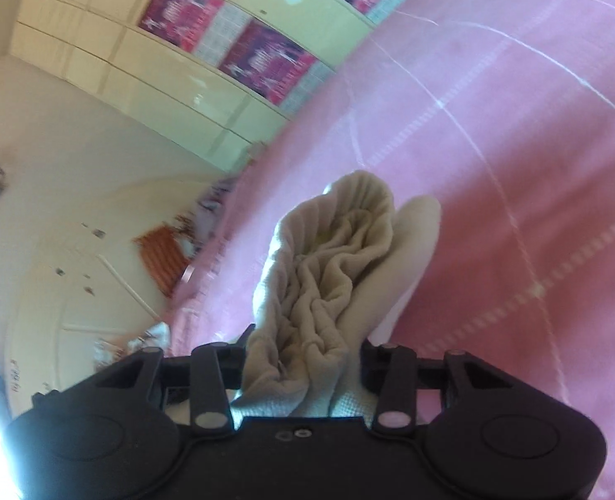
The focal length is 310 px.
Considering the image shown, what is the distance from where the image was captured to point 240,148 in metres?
1.84

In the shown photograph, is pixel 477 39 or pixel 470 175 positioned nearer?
pixel 470 175

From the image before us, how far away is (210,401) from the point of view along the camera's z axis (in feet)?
0.20

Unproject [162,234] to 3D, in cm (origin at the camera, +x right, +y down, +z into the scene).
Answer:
(-62.8, -6.9, 124.7)

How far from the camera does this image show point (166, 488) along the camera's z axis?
0.04m

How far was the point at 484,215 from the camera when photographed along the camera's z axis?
232 mm

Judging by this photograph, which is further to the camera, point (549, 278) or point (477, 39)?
point (477, 39)

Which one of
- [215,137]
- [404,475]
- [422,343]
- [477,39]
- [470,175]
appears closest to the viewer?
[404,475]

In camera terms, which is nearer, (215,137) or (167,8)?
(167,8)

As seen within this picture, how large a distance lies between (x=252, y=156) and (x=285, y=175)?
978mm

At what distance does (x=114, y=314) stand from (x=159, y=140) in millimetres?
1167

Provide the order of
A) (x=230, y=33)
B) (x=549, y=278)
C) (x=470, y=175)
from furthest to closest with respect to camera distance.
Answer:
(x=230, y=33), (x=470, y=175), (x=549, y=278)

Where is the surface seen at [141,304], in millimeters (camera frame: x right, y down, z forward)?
(-684, 219, 1133)

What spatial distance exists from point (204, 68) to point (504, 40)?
1630 millimetres

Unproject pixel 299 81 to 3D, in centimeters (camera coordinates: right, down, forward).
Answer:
(-4.4, -92.0, 152.1)

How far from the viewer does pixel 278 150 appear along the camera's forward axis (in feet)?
3.61

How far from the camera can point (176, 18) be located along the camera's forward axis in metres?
1.23

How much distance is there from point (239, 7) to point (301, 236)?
1.68 meters

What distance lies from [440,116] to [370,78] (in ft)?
1.25

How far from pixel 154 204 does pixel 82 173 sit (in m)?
0.44

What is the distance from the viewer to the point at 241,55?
55.75 inches

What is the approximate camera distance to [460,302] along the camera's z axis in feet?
0.70

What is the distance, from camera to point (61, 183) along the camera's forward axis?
1.13m
